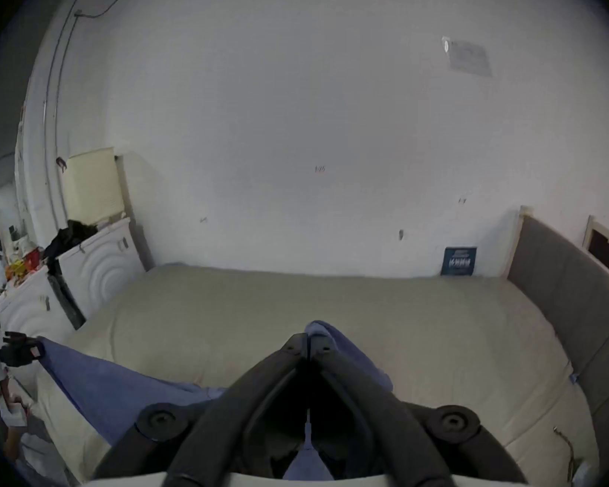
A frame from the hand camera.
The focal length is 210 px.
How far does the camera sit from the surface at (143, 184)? 107.4 cm
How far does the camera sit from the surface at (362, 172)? 78.6 cm
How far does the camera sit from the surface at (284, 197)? 90.3 cm
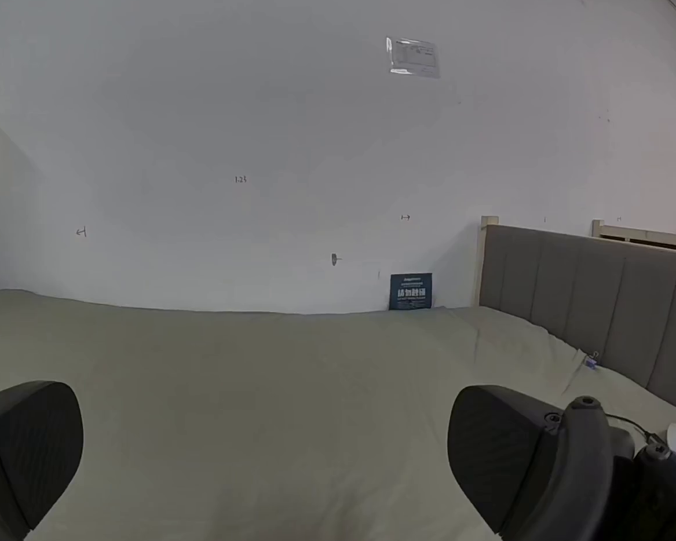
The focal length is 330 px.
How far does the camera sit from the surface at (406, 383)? 69.2 cm
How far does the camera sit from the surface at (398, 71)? 111.6 cm
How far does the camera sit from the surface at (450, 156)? 122.0 cm
